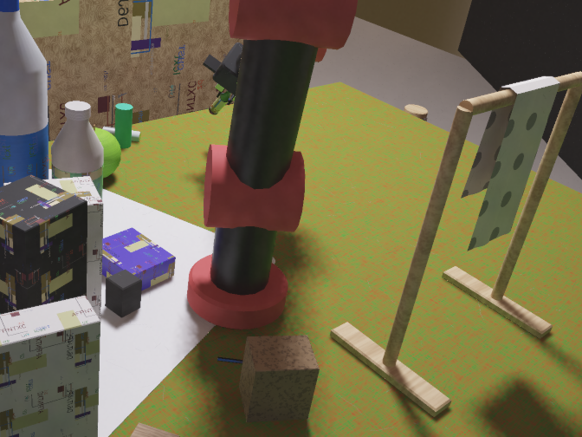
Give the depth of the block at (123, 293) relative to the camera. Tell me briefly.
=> Roughly 79.9 cm.
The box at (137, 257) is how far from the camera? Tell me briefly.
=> Estimated at 87.4 cm.
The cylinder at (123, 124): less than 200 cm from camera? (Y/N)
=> Y
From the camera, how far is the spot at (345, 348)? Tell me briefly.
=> Close to 83.7 cm.
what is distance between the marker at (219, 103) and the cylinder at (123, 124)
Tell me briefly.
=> About 16.7 cm, straight-line.
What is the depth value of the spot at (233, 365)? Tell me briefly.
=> I'd say 78.1 cm.
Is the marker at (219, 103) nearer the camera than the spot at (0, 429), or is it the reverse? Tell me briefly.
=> The spot at (0, 429).
